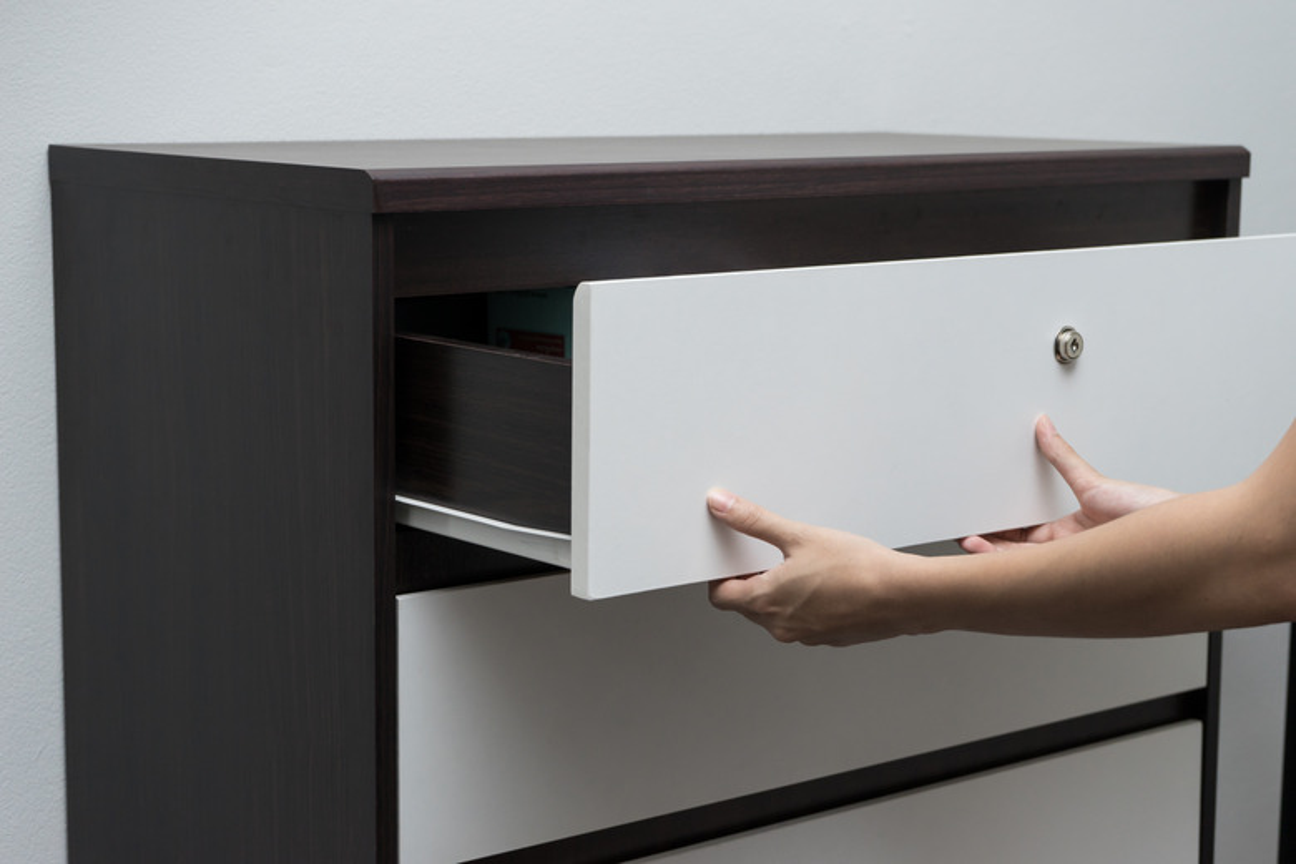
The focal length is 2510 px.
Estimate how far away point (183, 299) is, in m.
1.815
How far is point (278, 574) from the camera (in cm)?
174.4
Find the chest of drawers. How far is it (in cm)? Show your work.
Location: (432, 633)
Edge pixels: (67, 534), (1230, 226)
Size in pixels = √((1230 − 67)² + (534 − 226)²) = 1203 px
Actual size ≈ 87.0 cm
Depth = focal length × actual size ÷ size in pixels = 2510 × 87.0 ÷ 1203 = 181.5 cm
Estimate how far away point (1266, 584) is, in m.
1.619
